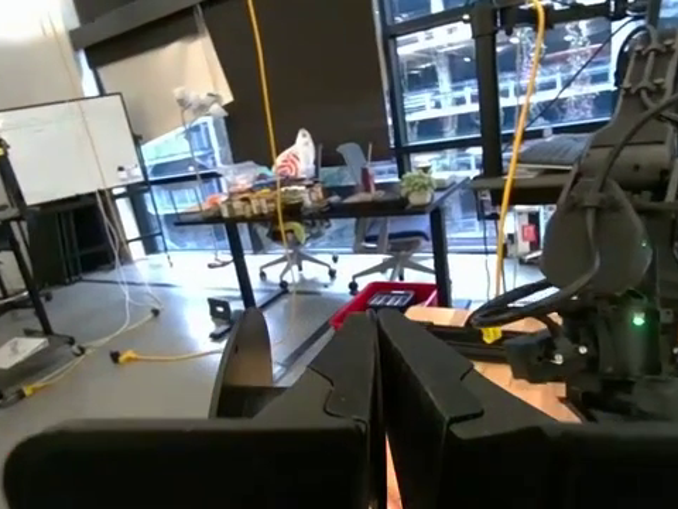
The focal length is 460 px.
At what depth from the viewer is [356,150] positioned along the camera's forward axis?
3.019m

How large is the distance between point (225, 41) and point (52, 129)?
67.67 inches

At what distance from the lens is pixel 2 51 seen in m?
3.804

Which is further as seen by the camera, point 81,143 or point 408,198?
point 81,143

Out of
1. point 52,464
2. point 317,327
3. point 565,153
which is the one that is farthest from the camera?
point 317,327

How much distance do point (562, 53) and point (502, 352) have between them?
9.840ft

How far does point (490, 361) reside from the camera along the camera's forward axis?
2.340 ft

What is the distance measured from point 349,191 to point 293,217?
0.330 metres

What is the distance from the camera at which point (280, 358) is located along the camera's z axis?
251.3cm

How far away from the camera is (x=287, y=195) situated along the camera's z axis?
91.78 inches

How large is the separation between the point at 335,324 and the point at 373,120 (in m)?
1.732

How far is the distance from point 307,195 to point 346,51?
152.8 centimetres

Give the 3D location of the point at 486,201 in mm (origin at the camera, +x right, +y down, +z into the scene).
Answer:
(381, -137, 1196)

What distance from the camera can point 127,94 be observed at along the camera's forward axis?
423.1 cm

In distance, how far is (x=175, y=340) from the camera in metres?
2.942

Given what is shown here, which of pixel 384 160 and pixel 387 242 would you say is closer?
pixel 387 242

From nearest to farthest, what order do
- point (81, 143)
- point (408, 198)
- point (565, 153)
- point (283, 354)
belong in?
1. point (565, 153)
2. point (408, 198)
3. point (283, 354)
4. point (81, 143)

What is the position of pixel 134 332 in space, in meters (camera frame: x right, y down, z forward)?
(-1.431, 0.549, 3.144)

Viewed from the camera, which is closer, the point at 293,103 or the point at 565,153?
the point at 565,153

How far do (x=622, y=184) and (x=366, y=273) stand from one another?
9.401ft

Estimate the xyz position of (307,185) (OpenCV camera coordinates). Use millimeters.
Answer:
(-171, -364, 2438)

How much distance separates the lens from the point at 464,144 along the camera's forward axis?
3.311 metres

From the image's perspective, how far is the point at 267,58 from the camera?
11.653 ft
